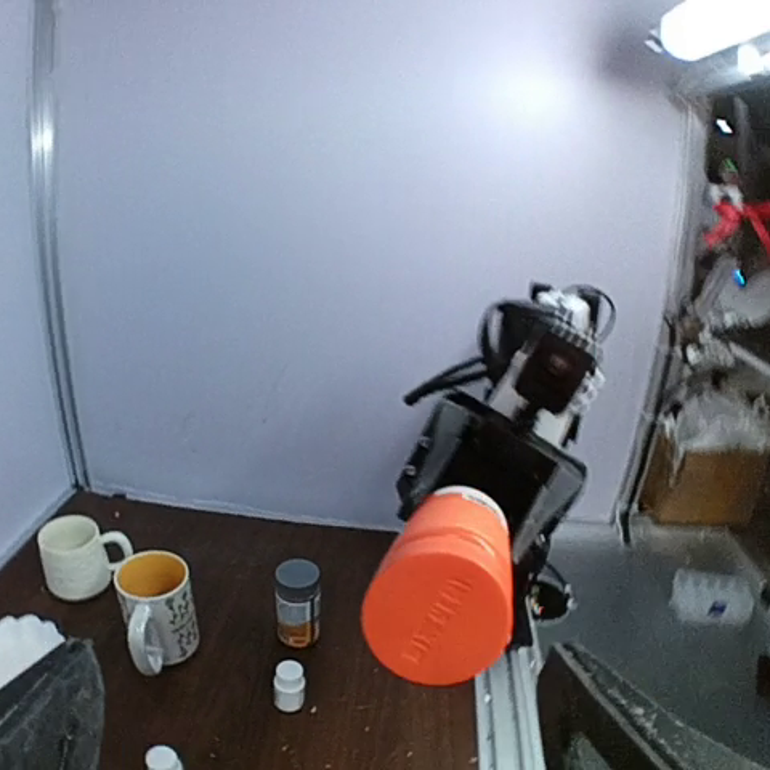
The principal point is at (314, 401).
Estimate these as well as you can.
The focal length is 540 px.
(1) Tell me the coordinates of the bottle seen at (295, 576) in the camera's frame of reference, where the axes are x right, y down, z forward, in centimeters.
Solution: (-2.4, 20.2, 60.2)
